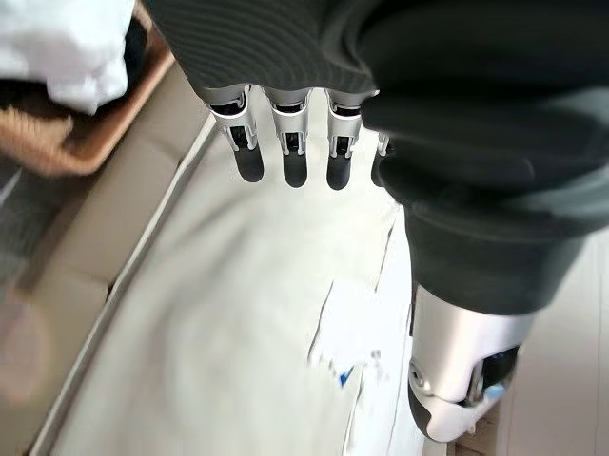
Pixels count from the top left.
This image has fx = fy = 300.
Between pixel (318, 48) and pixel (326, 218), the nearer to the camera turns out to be pixel (318, 48).
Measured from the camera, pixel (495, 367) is 0.069 m away.
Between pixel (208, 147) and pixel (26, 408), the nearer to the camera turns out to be pixel (26, 408).
